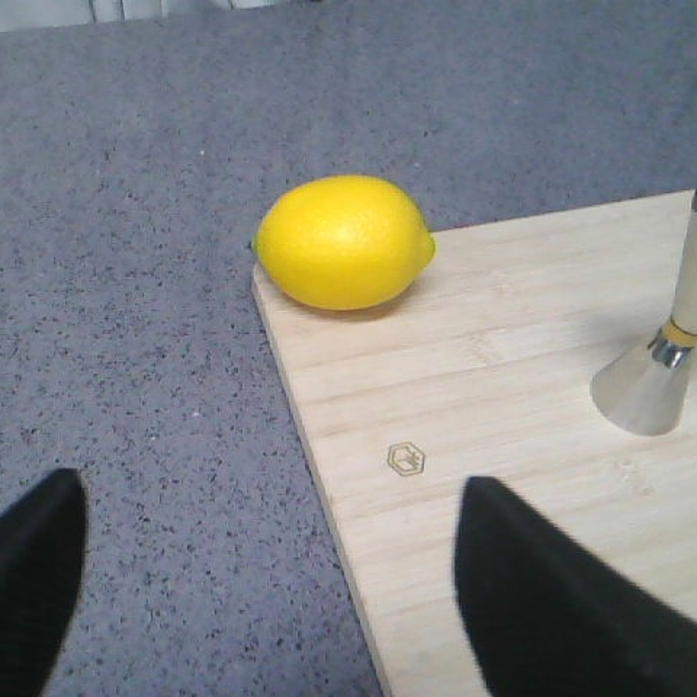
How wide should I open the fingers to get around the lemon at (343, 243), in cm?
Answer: 7.9 cm or so.
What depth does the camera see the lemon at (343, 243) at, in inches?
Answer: Depth: 13.1 in.
